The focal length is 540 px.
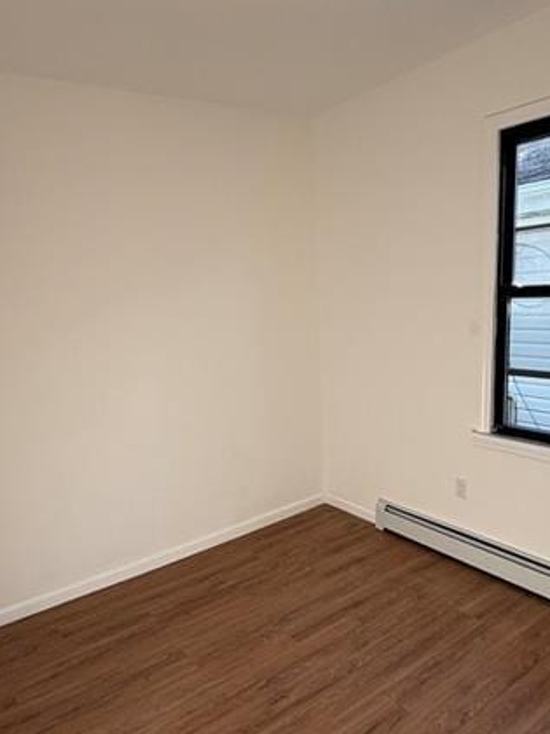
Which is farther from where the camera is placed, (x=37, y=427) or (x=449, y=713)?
(x=37, y=427)

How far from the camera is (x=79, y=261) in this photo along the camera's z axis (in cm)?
273

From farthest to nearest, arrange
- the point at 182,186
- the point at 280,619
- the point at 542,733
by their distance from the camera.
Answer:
the point at 182,186 → the point at 280,619 → the point at 542,733

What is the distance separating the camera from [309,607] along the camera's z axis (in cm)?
267

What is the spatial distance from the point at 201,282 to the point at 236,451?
1079 millimetres

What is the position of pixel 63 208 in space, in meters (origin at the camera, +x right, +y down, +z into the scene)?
(-1.04, -0.76, 2.66)

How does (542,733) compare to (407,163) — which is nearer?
(542,733)

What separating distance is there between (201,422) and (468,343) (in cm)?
157

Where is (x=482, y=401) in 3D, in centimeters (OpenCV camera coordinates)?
(108, 19, 290)

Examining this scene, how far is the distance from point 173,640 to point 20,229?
2054mm

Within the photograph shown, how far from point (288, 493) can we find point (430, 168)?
86.0 inches

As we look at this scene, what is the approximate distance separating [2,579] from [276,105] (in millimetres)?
3022

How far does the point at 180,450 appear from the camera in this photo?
10.4 feet

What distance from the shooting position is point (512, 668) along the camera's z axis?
2.21 meters

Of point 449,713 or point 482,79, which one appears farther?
point 482,79

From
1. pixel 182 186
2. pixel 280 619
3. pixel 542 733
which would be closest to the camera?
pixel 542 733

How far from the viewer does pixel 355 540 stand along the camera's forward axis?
3334 mm

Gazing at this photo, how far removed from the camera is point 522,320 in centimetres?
278

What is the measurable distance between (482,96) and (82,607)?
3216 mm

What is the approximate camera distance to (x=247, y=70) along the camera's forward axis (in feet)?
9.03

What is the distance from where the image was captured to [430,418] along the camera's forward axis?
3.16m

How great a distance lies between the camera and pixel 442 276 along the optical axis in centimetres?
299

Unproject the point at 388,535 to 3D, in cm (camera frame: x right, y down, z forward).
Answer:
(70, 107, 338)
